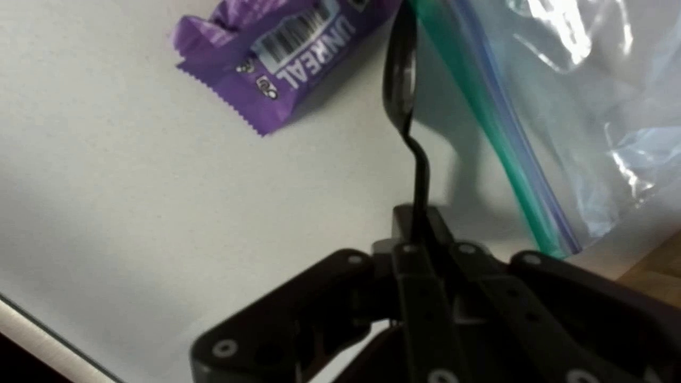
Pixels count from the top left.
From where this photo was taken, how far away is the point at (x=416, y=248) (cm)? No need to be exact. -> 13
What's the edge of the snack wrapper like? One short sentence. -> It has a zigzag, serrated edge.
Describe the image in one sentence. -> A black gripper holds a spoon over a pale surface, with a purple UNREAL snack wrapper and a clear zip-top plastic bag nearby.
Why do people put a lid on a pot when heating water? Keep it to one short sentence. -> It traps heat so the water boils faster.
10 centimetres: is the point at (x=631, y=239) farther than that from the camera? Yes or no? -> Yes.
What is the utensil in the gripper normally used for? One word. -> Eating
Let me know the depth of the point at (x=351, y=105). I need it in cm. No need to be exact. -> 15
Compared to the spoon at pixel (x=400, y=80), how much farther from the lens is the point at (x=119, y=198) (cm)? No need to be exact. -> 3
